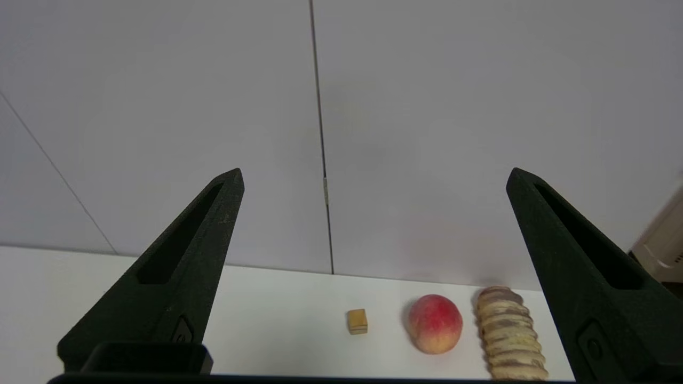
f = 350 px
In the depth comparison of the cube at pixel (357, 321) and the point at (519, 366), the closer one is the point at (519, 366).
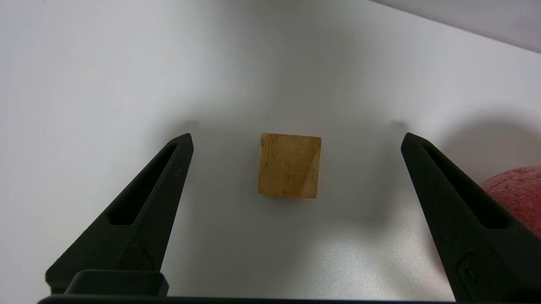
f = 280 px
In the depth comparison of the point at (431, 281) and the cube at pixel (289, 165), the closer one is the cube at pixel (289, 165).
